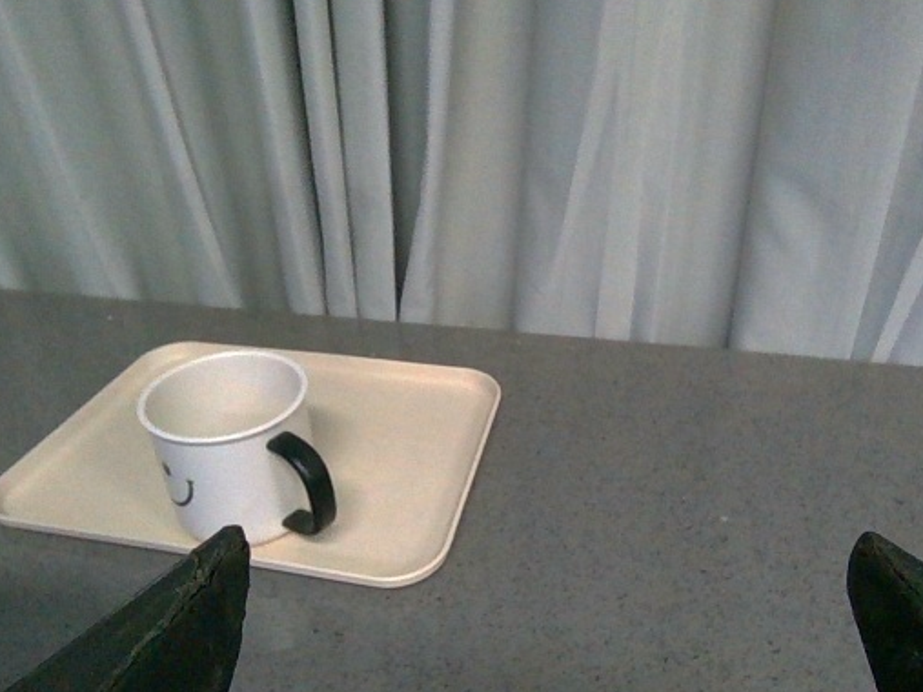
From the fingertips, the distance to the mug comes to 39 cm.
